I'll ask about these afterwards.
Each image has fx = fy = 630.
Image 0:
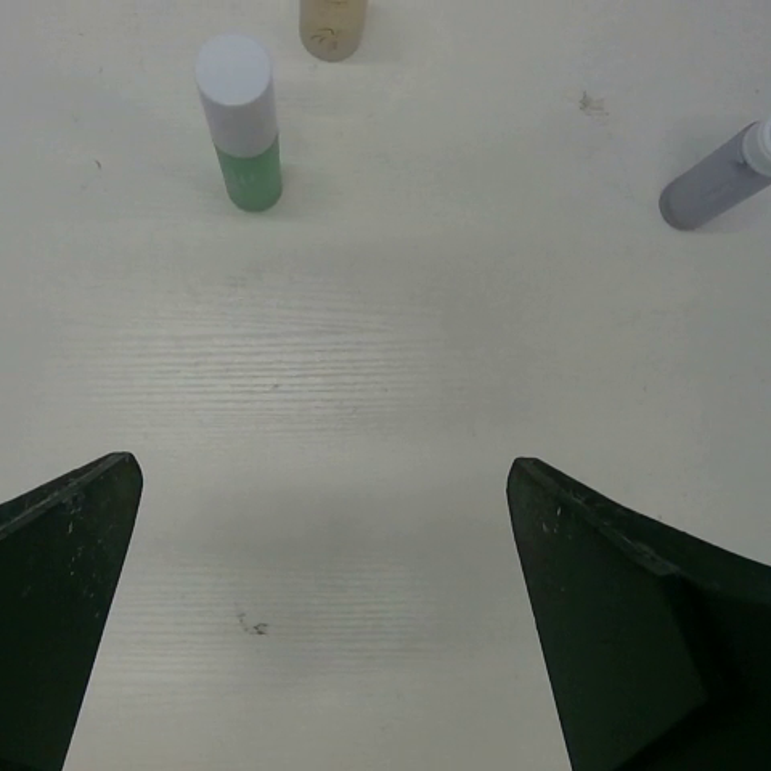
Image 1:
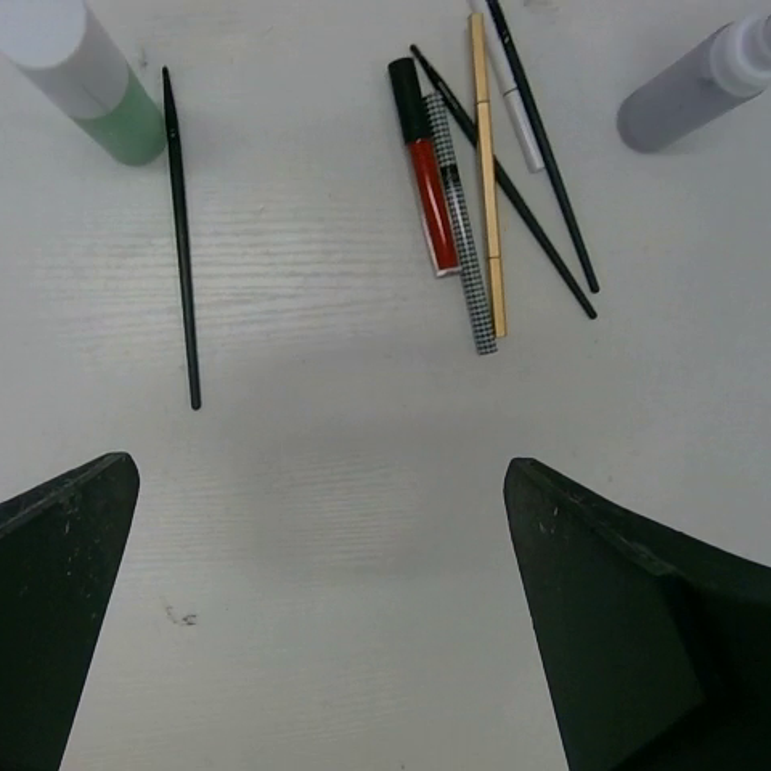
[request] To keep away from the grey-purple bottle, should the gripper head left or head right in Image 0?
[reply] left
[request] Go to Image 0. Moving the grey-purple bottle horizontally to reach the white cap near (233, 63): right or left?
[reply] left
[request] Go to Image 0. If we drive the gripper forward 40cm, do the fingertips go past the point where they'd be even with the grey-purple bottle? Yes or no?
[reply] yes
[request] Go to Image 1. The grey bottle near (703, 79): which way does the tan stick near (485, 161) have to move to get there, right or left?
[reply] right
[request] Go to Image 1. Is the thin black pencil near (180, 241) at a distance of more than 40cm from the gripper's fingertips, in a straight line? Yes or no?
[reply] no
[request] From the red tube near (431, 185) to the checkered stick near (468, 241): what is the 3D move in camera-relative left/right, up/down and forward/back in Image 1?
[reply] right: 1.9cm, down: 2.6cm and forward: 0.6cm
